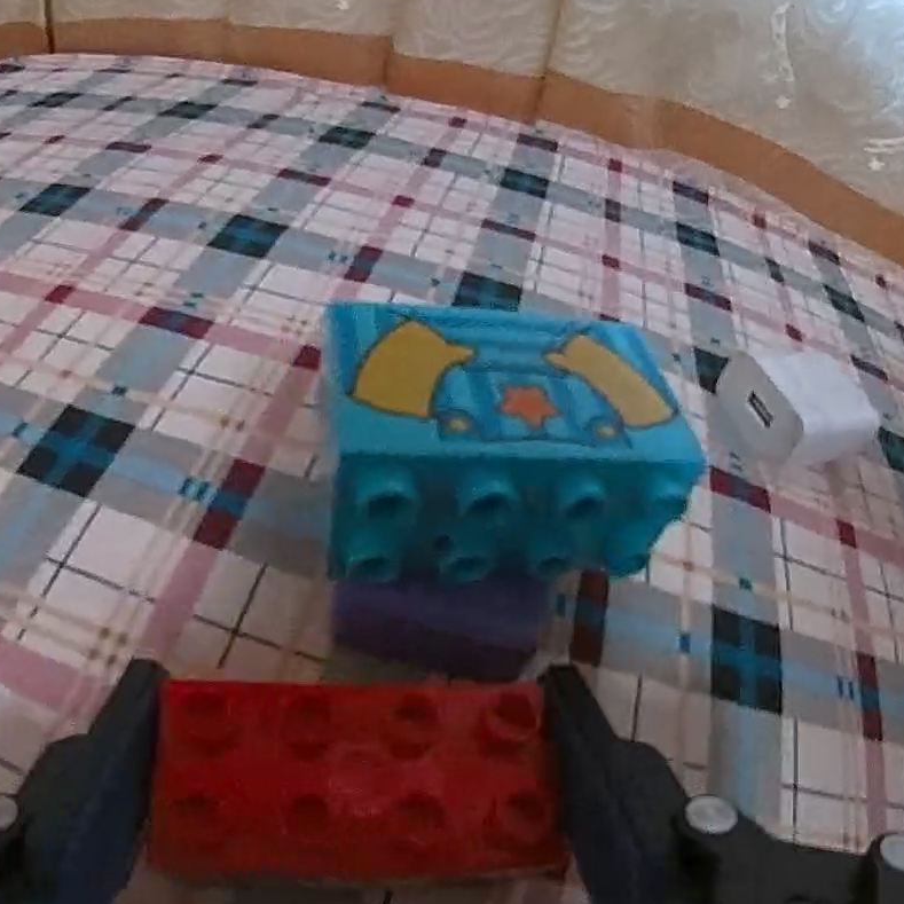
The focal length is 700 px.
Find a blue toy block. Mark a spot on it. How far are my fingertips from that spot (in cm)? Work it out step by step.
Where the fingertips would meet: pixel (350, 682), depth ≈ 13.1 cm
Blue toy block: pixel (495, 442), depth ≈ 10.4 cm
Ahead = object depth − fingertip depth = 10.4 − 13.1 = -2.7 cm
Right of the fingertips ≈ 2.2 cm
Down from the fingertips ≈ -4.3 cm
Straight-line distance = √(ahead² + right² + down²) = √((-2.7)² + 2.2² + (-4.3)²) = 5.5 cm
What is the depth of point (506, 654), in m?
0.125
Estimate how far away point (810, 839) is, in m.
0.114
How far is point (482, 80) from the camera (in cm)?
32.2
